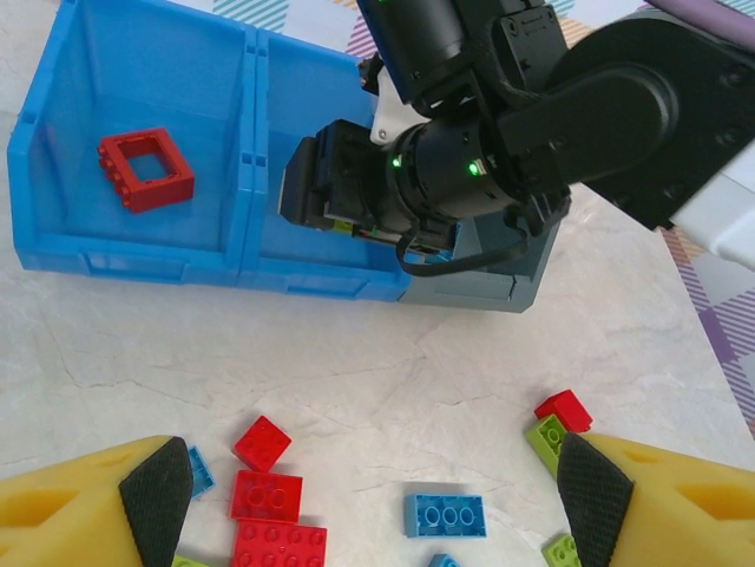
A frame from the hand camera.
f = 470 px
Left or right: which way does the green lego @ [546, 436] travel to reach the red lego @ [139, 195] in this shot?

Left.

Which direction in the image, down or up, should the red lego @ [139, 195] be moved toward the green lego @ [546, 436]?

Down.

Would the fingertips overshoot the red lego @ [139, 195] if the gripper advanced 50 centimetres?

Yes.

